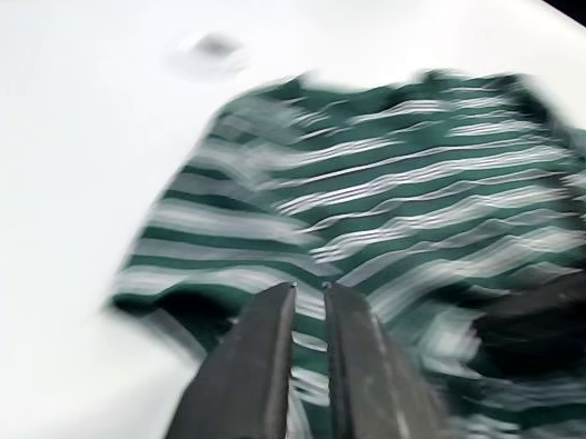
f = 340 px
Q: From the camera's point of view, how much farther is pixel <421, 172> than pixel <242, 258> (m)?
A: 0.07 meters
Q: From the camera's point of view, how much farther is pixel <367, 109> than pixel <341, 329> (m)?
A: 0.21 meters
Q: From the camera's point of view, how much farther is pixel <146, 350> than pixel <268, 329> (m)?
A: 0.07 meters
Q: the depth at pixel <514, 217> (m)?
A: 0.23 meters
